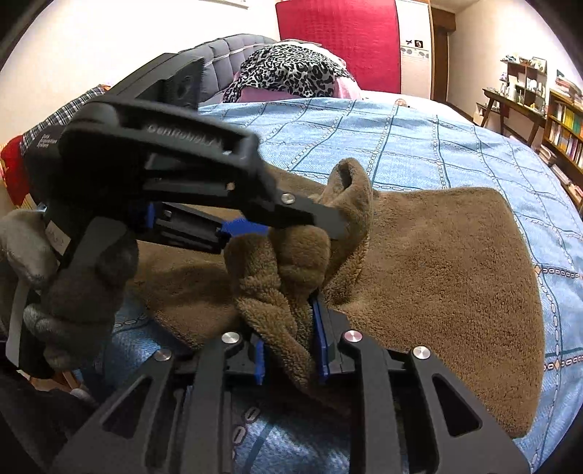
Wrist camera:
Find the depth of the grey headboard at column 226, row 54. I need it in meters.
Depth: 1.298 meters.

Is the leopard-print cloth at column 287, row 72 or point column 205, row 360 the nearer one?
Point column 205, row 360 is in front.

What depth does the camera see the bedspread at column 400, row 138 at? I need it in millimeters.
Depth: 452 millimeters.

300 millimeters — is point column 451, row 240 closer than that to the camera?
Yes

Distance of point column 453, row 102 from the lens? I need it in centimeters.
Looks like 349.3 centimeters.

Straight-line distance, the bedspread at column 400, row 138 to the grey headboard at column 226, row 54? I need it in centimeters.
The distance is about 168.6 centimeters.

